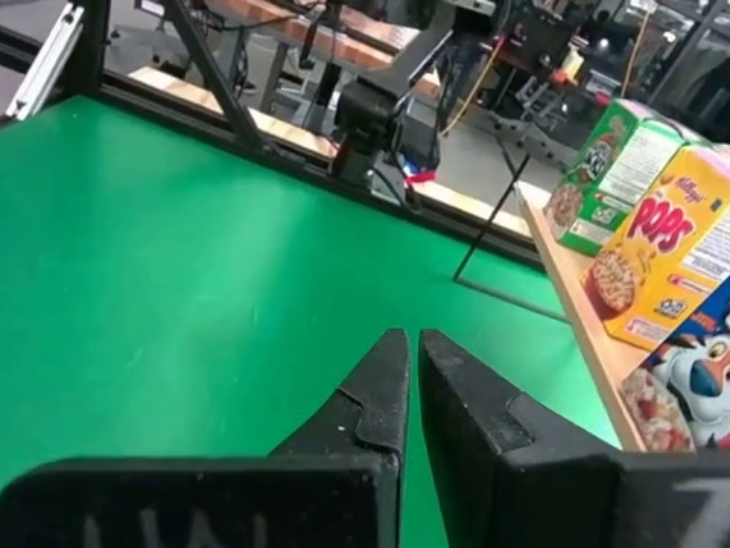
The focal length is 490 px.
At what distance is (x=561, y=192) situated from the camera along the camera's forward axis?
1.526 ft

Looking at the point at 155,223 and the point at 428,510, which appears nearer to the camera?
the point at 428,510

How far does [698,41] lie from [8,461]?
14.268ft

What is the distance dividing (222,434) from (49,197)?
296 millimetres

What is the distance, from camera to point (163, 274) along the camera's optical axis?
43.6 cm

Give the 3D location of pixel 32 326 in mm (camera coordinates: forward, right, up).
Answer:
(347, -232, -37)

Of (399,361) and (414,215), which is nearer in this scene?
(399,361)

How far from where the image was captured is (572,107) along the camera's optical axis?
3707mm

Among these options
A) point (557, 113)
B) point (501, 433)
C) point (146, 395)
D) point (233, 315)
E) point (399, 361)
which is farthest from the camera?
point (557, 113)

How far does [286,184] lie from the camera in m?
0.656

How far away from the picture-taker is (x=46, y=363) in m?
0.329

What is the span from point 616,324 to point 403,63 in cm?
47.1

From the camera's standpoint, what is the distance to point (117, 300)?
1.292 feet

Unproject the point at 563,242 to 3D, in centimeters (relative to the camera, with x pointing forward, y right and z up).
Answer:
(43.6, 17.7, 2.8)

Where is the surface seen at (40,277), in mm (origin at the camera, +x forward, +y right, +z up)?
(383, -250, -3)

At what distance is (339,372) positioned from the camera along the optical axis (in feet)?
1.388

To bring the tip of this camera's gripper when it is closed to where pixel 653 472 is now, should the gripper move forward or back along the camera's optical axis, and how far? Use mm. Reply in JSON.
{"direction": "back", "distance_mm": 75}

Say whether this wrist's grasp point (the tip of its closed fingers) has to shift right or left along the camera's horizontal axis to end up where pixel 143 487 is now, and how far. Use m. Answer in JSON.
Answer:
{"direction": "left", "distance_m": 0.028}

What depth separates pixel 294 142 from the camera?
0.725m

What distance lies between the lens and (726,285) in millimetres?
241

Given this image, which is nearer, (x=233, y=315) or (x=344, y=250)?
(x=233, y=315)

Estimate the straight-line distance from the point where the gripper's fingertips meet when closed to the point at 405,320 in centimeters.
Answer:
40.9

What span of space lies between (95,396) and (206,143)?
425 mm

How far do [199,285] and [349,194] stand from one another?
29.7cm

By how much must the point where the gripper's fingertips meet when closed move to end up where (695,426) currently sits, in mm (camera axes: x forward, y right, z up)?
(121, 145, -55)

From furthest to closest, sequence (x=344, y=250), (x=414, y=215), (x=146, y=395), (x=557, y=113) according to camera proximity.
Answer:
(x=557, y=113)
(x=414, y=215)
(x=344, y=250)
(x=146, y=395)

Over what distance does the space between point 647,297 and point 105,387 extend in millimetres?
362
